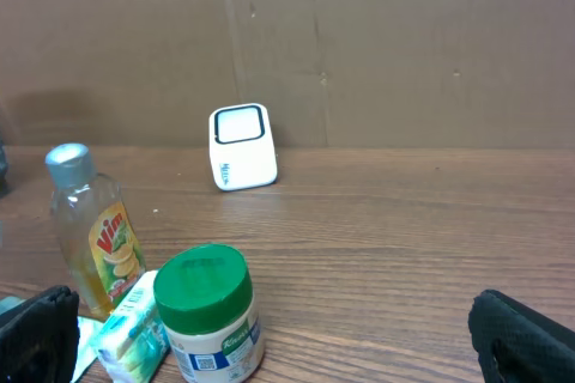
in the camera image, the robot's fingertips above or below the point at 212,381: above
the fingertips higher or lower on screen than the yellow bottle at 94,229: lower
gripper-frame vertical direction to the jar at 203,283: down
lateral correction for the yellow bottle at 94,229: left
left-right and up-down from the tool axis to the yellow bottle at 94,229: left 153 mm and down 101 mm
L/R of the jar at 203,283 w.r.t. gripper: left
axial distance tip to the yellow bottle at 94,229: 184 mm
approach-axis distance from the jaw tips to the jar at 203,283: 134 mm
